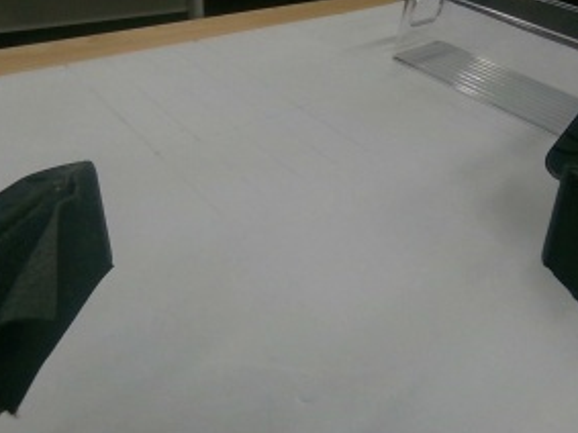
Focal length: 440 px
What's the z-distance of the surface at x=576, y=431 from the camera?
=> 173mm.
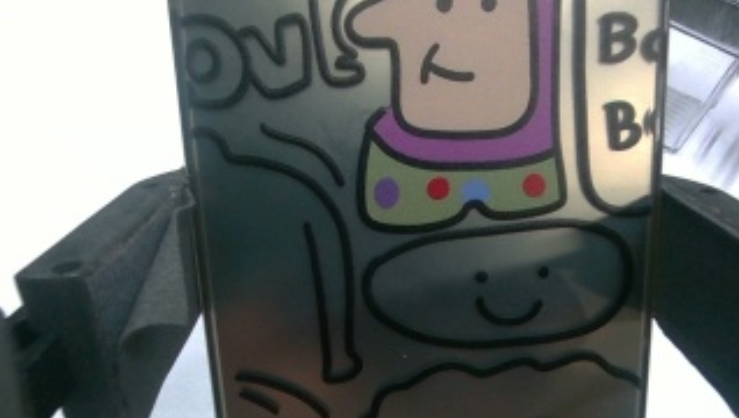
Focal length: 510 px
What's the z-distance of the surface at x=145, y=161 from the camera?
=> 246mm.
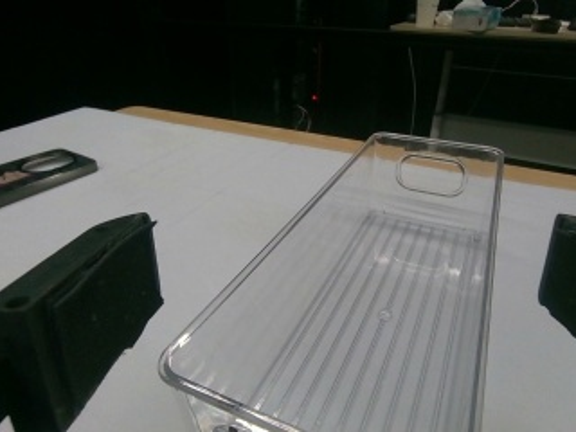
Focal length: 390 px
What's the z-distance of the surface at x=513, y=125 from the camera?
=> 1546mm.
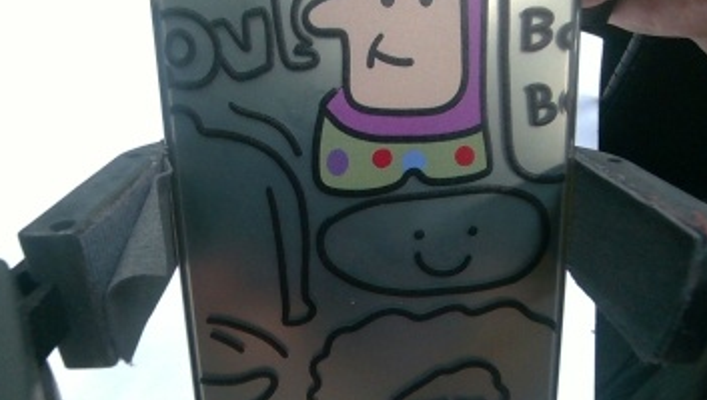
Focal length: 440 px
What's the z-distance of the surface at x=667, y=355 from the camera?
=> 69mm.
